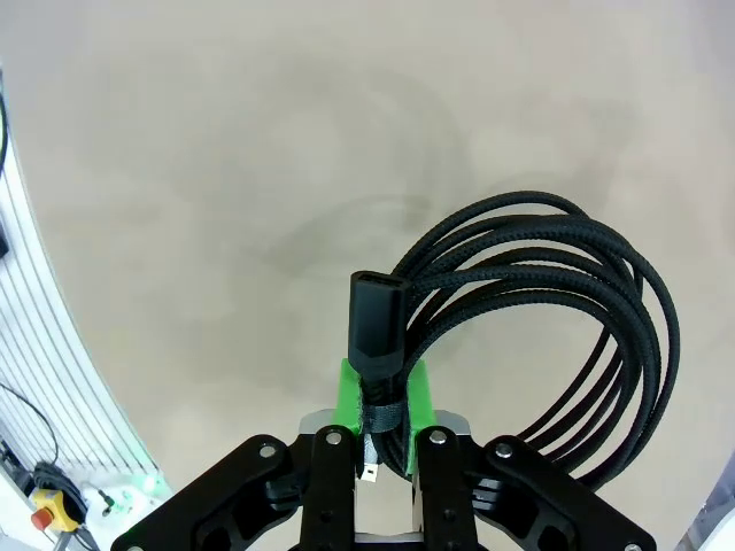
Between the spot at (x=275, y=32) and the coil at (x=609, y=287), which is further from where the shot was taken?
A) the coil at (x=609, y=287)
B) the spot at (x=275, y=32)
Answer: B)
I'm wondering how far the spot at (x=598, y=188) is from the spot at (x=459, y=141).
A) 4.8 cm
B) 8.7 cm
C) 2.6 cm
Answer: B)
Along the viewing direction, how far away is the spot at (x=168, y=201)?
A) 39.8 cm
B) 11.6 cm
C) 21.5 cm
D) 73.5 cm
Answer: C)
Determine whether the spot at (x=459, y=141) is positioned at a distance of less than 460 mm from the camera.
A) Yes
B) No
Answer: A)
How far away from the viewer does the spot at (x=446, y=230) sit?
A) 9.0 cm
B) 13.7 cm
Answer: B)
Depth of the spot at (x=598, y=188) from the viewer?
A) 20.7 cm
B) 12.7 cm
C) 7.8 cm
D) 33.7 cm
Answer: A)
